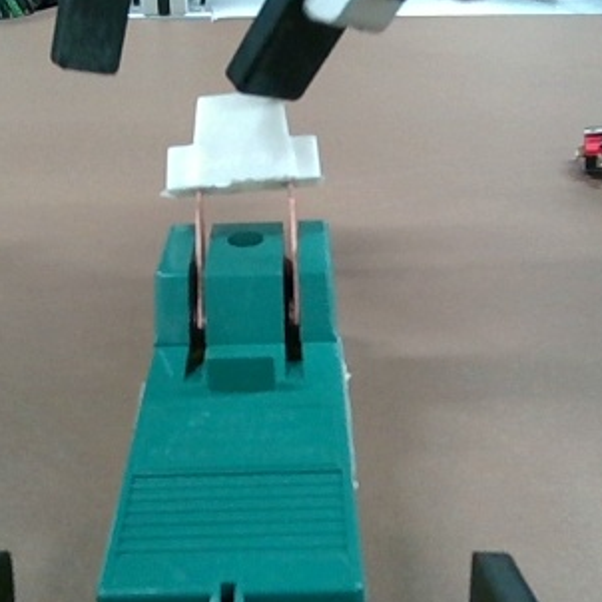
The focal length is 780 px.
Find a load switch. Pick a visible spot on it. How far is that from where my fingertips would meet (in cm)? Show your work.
Where the fingertips would meet: pixel (238, 595), depth: about 16.4 cm
Load switch: pixel (232, 475), depth: about 14.0 cm
Forward = object depth - fingertip depth = 14.0 - 16.4 = -2.4 cm
Right of the fingertips: about 0.0 cm
Down from the fingertips: about -3.1 cm
Straight-line distance = sqrt(forward^2 + right^2 + down^2) = sqrt((-2.4)^2 + 0.0^2 + (-3.1)^2) = 3.9 cm
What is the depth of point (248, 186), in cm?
19.6
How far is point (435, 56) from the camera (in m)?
0.550
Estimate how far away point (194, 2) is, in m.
0.666
